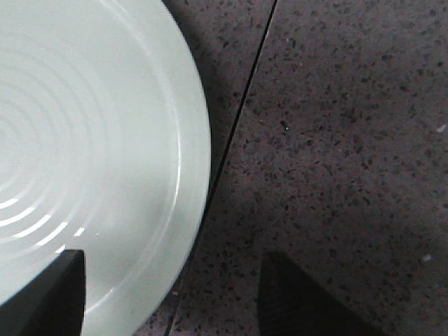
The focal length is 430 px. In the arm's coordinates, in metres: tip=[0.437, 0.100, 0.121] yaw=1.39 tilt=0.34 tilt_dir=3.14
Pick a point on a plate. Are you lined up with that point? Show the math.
Plate: pixel (53, 119)
Spot straight below the gripper: (179, 249)
Gap right in the picture ≈ -0.055 m
Gap up in the picture ≈ 0.049 m
Picture right, in the arm's axes = (cos(yaw), sin(yaw)) = (cos(1.39), sin(1.39)) = (0.180, 0.984)
Picture up, in the arm's axes = (-sin(yaw), cos(yaw)) = (-0.984, 0.180)
Move = gap right × picture right + gap up × picture up = -0.055 × (0.180, 0.984) + 0.049 × (-0.984, 0.180) = (-0.058, -0.045) m
New position = tip + move = (0.437, 0.100) + (-0.058, -0.045) = (0.379, 0.055) m
Distance to move = √((-0.058)² + (-0.045)²) = 0.073 m
Lined up (within 0.02 m)? 0.073 ≥ 0.02, so no
